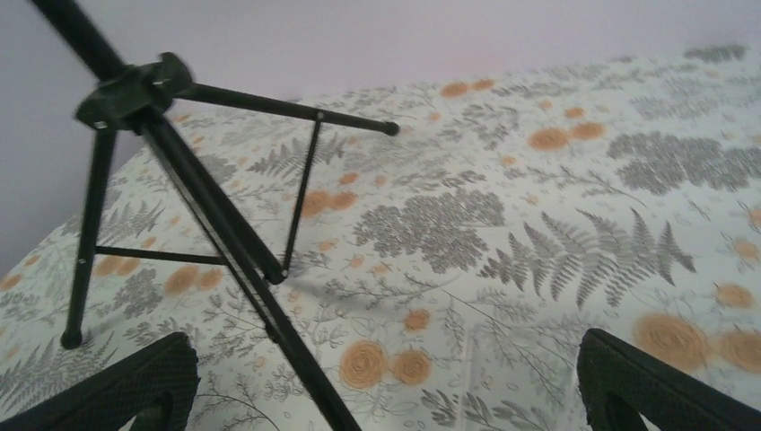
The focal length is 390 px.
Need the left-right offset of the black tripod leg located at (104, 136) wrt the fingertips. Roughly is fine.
left: 0.19 m
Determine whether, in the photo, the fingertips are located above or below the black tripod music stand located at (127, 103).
below
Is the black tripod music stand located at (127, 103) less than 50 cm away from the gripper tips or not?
yes
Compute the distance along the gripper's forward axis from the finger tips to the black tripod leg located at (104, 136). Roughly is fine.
approx. 0.17 m
